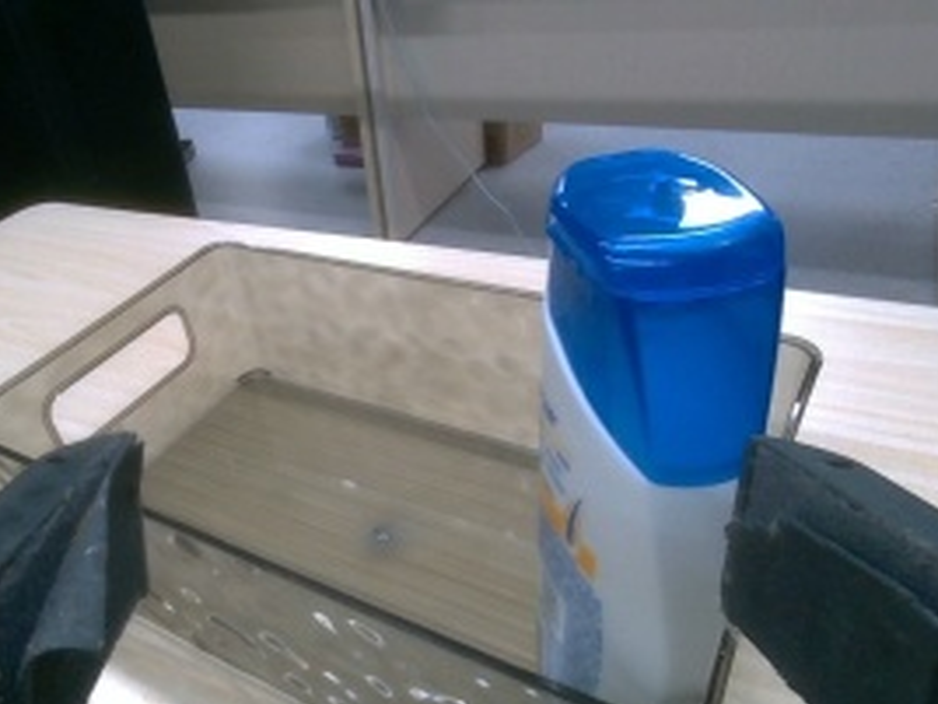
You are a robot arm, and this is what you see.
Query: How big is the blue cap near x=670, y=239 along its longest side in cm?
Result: 5.9 centimeters.
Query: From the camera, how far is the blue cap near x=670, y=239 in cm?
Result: 11.5 centimeters.
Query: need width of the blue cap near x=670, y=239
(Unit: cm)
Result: 3.6 centimeters.
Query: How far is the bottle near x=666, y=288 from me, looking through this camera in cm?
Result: 11.4 centimeters.
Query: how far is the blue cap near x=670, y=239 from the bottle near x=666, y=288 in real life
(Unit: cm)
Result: 0.8 centimeters.
